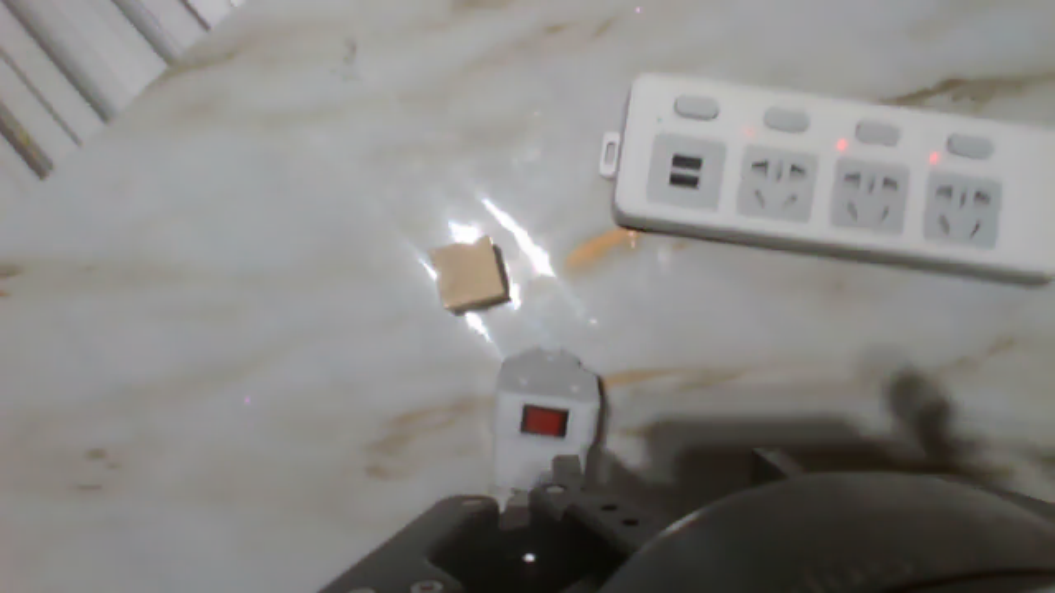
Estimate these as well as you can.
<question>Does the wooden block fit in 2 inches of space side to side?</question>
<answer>yep</answer>
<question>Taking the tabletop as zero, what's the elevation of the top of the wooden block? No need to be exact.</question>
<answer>1 inch</answer>
